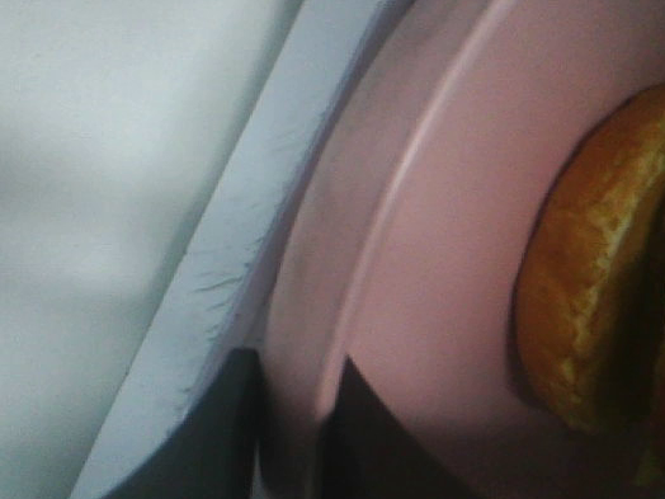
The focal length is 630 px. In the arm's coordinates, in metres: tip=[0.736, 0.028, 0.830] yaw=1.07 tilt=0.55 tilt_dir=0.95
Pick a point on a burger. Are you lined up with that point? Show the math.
Burger: pixel (589, 278)
Going straight down, the gripper lands at: (147, 250)
Offset right in the image ≈ 0.080 m
Offset up in the image ≈ 0.006 m, after correcting for the viewing angle (in raw pixels, the point is below the landing spot)
Image right, in the arm's axes = (cos(yaw), sin(yaw)) = (cos(1.07), sin(1.07)) = (0.480, 0.877)
Image up, in the arm's axes = (-sin(yaw), cos(yaw)) = (-0.877, 0.480)
Move = offset right * image right + offset up * image up = 0.080 * (0.480, 0.877) + 0.006 * (-0.877, 0.480) = (0.033, 0.073) m
Goal = tip + move = (0.736, 0.028) + (0.033, 0.073) = (0.769, 0.101) m
Distance to move = sqrt(0.033^2 + 0.073^2) = 0.080 m
Lined up (within 0.02 m)? 0.080 >= 0.02, so no
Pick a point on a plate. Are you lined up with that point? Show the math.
Plate: pixel (435, 278)
Going straight down, the gripper lands at: (147, 250)
Offset right in the image ≈ 0.047 m
Offset up in the image ≈ 0.008 m, after correcting for the viewing angle (in raw pixels, the point is below the landing spot)
Image right, in the arm's axes = (cos(yaw), sin(yaw)) = (cos(1.07), sin(1.07)) = (0.480, 0.877)
Image up, in the arm's axes = (-sin(yaw), cos(yaw)) = (-0.877, 0.480)
Move = offset right * image right + offset up * image up = 0.047 * (0.480, 0.877) + 0.008 * (-0.877, 0.480) = (0.016, 0.045) m
Goal = tip + move = (0.736, 0.028) + (0.016, 0.045) = (0.752, 0.073) m
Distance to move = sqrt(0.016^2 + 0.045^2) = 0.048 m
Lined up (within 0.02 m)? 0.048 >= 0.02, so no
